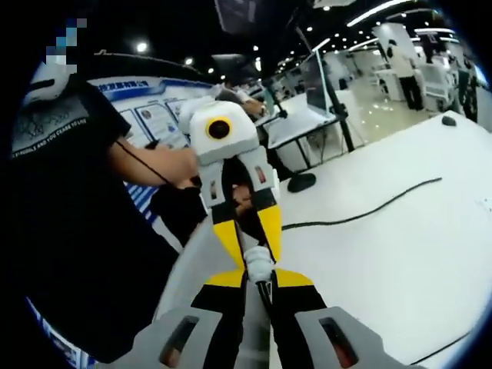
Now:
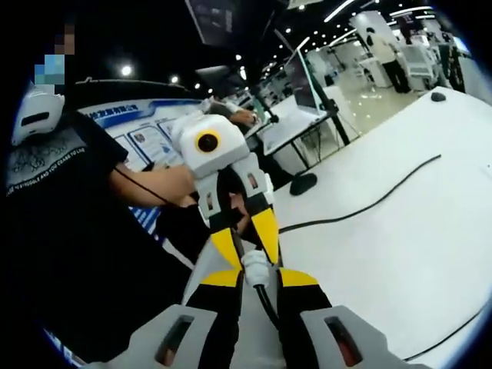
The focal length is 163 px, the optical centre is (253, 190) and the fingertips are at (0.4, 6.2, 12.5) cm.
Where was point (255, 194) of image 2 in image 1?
[262, 188]
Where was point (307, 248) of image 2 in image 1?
[302, 248]
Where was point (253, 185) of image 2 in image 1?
[260, 179]
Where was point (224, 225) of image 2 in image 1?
[227, 216]
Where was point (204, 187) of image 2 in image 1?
[208, 174]
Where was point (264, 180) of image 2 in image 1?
[272, 175]
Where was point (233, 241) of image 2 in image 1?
[236, 235]
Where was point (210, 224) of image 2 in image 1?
[212, 213]
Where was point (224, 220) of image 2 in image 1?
[228, 211]
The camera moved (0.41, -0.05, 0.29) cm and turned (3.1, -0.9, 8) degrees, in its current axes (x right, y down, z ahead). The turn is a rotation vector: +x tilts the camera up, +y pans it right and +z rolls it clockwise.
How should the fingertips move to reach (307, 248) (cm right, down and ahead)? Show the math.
Match in image 1: (302, 248)
Lens distortion: small
With the camera's turn undone = (302, 248) rotated by (-3.1, 0.9, -8) degrees = (314, 251)
Disparity in x = 314 − 307 = 7 px, too small to triangulate
Depth ≈ 33.3 cm
Right of the camera ≈ 12.0 cm
Down from the camera ≈ 12.9 cm
From the fingertips = (right, down, depth) − fingertips = (12.0, 12.9, 33.3) − (0.4, 6.2, 12.5) = (11.6, 6.7, 20.8) cm
Would closing now pinch that exact spot? no
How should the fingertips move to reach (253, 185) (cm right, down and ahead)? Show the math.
Match in image 1: (260, 179)
Lens distortion: small
With the camera's turn undone = (260, 179) rotated by (-3.1, 0.9, -8) degrees = (262, 187)
Disparity in x = 262 − 253 = 9 px, too small to triangulate
Depth ≈ 18.5 cm
Right of the camera = (x − centre x) × depth ÷ focal length = (253 − 253) × 18.5 ÷ 163 = 0.0 cm
Down from the camera = (y − centre y) × depth ÷ focal length = (185 − 190) × 18.5 ÷ 163 = -0.6 cm
From the fingertips = (right, down, depth) − fingertips = (0.0, -0.6, 18.5) − (0.4, 6.2, 12.5) = (-0.4, -6.8, 6.0) cm
Would closing now pinch that exact spot? no
